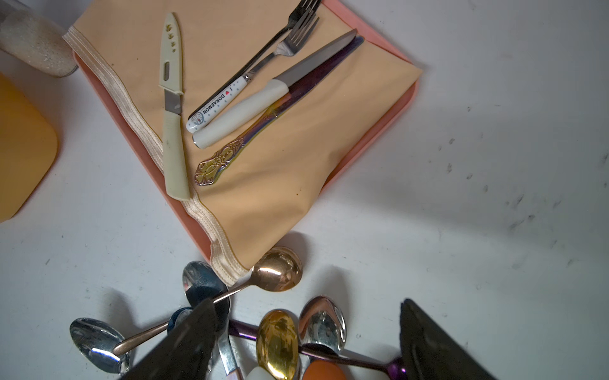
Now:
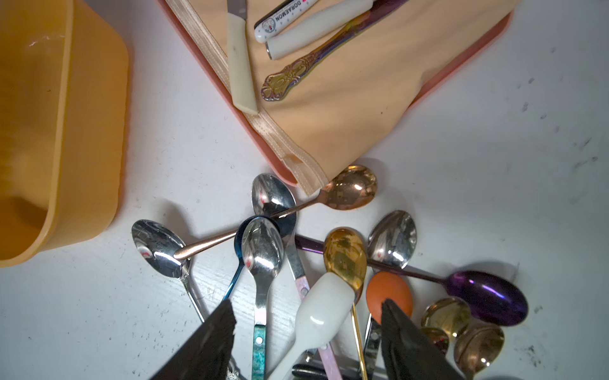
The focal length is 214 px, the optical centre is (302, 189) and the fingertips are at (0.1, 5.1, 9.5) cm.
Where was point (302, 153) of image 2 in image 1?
[224, 240]
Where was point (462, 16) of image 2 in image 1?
[370, 91]
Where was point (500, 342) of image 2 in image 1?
out of view
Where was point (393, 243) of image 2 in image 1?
[315, 338]
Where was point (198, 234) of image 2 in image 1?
[140, 323]
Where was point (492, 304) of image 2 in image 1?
out of view
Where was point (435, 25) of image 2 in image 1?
[347, 101]
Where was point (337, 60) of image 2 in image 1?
[262, 141]
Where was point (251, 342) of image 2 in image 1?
out of view
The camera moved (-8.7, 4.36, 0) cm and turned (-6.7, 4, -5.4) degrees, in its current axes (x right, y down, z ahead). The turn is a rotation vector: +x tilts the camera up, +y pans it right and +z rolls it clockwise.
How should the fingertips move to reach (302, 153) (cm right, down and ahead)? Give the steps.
Match in image 1: (224, 240)
Lens distortion: small
With the camera's turn undone = (224, 240) rotated by (6.7, -4, 5.4) degrees = (205, 207)
Parallax in x = 205 − 302 = -97 px
Pixels from centre = 205 − 302 = -97 px
Depth = (focal length × move right − pixels from centre × move ahead) / parallax = (214 × (-8.7) − (-97) × 0) / (-97) = (-1861.8 − 0) / (-97) = -1861.8 / (-97) = 19.2 cm
Right of the camera ≈ -0.1 cm
Down from the camera ≈ -3.0 cm
Offset = (right, down, depth) − fingertips = (-0.1, -3.0, 19.2) − (0.1, 5.1, 9.5) = (-0.2, -8.1, 9.7) cm
Between the fingers? no
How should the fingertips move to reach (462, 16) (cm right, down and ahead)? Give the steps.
Match in image 1: (370, 91)
Lens distortion: small
With the camera's turn undone = (370, 91) rotated by (6.7, -4, 5.4) degrees = (368, 68)
Parallax in x = 368 − 462 = -94 px
Pixels from centre = 368 − 302 = 66 px
Depth = (focal length × move right − pixels from centre × move ahead) / parallax = (214 × (-8.7) − 66 × 0) / (-94) = (-1861.8 − 0) / (-94) = -1861.8 / (-94) = 19.8 cm
Right of the camera ≈ 14.8 cm
Down from the camera ≈ -15.0 cm
Offset = (right, down, depth) − fingertips = (14.8, -15.0, 19.8) − (0.1, 5.1, 9.5) = (14.7, -20.1, 10.3) cm
Between the fingers? no
